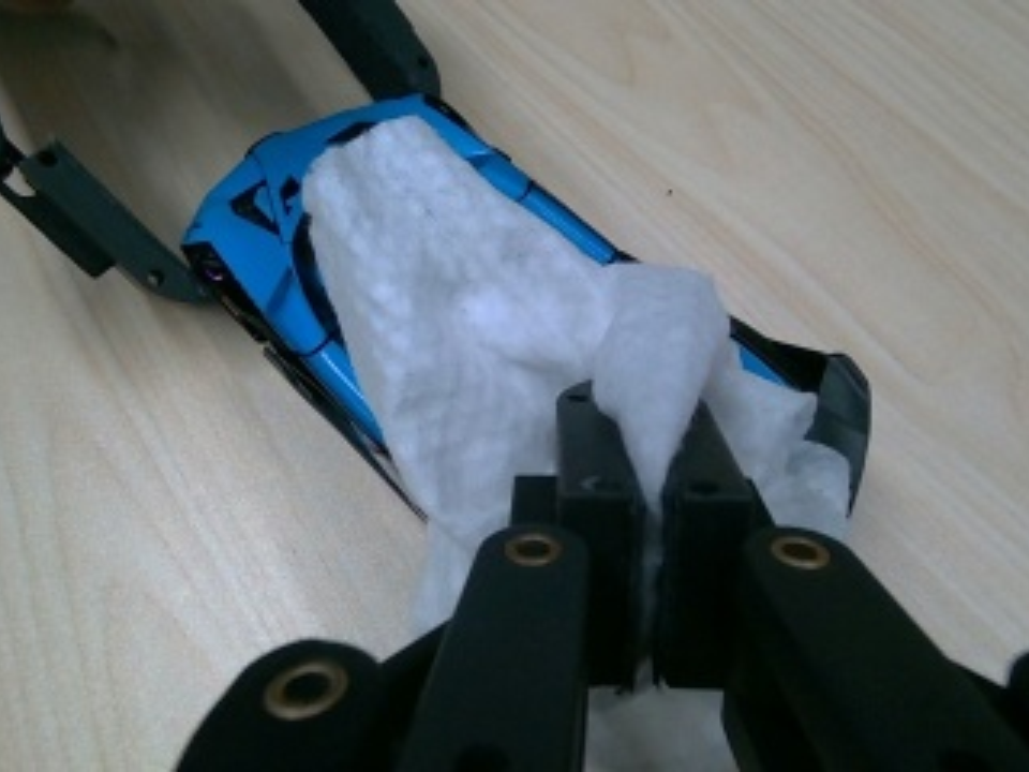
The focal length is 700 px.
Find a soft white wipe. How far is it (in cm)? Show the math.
Pixel: (487, 316)
Edge pixels: (366, 396), (716, 299)
Apparent span = √((716 − 366)² + (396 − 299)²) = 363 px
Physical span ≈ 5.5 cm
Depth = focal length × physical span / apparent span = 700 × 5.5 / 363 = 10.6 cm
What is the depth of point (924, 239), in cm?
17.2
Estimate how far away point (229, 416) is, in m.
0.149
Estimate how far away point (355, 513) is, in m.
0.139
